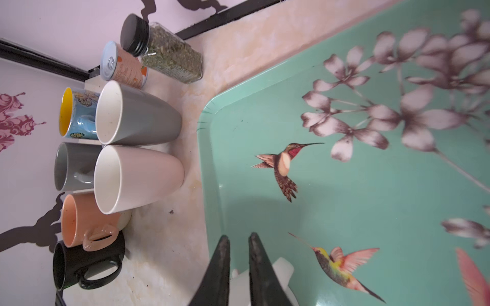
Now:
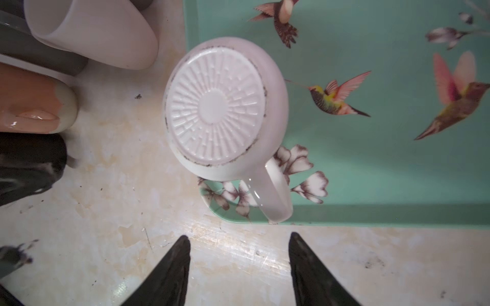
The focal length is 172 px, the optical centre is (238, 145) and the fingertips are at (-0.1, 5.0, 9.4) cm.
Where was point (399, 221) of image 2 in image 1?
out of view
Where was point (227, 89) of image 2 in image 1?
out of view
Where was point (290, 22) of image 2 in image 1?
[288, 176]
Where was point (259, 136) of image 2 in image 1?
out of view
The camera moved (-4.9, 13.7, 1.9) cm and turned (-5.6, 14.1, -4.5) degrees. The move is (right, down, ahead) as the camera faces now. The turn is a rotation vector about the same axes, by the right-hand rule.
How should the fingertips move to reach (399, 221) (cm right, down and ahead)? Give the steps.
Same point in image 1: out of view, so can't triangulate
Estimated depth ≈ 14.0 cm
Right of the camera ≈ 13.2 cm
Down from the camera ≈ 5.9 cm
Offset = (right, down, depth) − fingertips = (13.2, 5.9, 14.0) − (-0.1, 5.0, 9.4) = (13.3, 0.9, 4.6) cm
Between the fingers? no
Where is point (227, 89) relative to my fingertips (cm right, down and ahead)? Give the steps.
Same point in image 1: out of view, so can't triangulate
Estimated depth ≈ 11.0 cm
Right of the camera ≈ -0.7 cm
Down from the camera ≈ -3.3 cm
Offset = (right, down, depth) − fingertips = (-0.7, -3.3, 11.0) − (-0.1, 5.0, 9.4) = (-0.6, -8.3, 1.6) cm
Between the fingers? no
